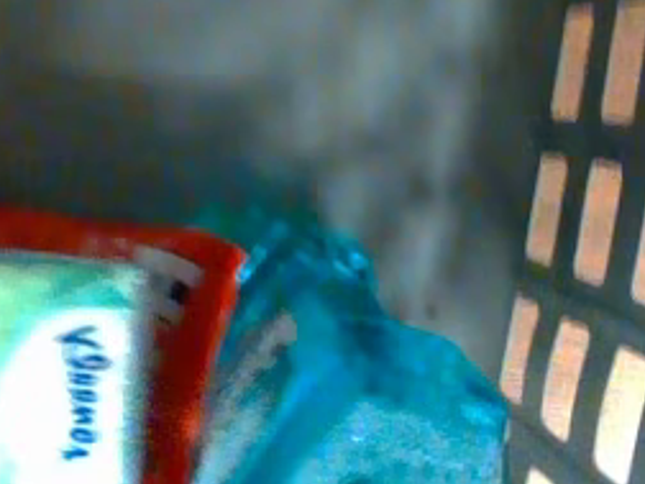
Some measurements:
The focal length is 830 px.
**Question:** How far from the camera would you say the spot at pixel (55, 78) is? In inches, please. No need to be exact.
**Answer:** Around 8in.

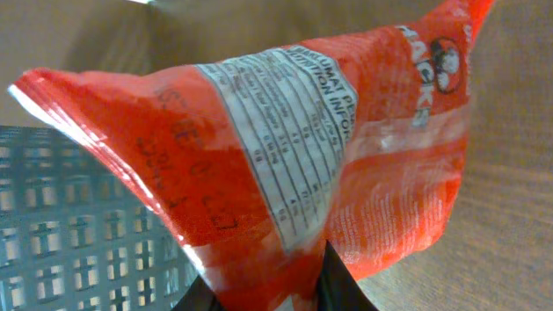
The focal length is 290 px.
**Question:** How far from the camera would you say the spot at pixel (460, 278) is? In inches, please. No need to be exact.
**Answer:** Around 6in.

